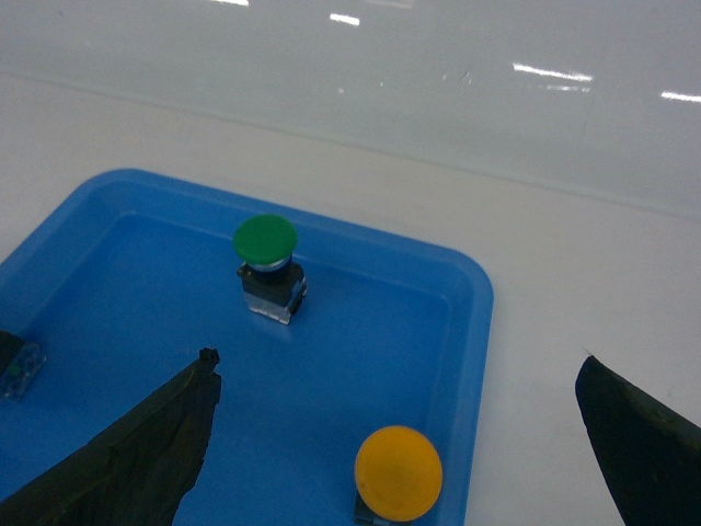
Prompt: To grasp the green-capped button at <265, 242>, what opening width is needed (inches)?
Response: 1.6 inches

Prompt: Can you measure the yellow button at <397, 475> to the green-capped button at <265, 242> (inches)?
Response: 6.0 inches

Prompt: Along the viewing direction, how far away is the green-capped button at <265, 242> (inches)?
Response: 10.7 inches

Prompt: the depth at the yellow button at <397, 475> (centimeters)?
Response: 19.6 centimeters

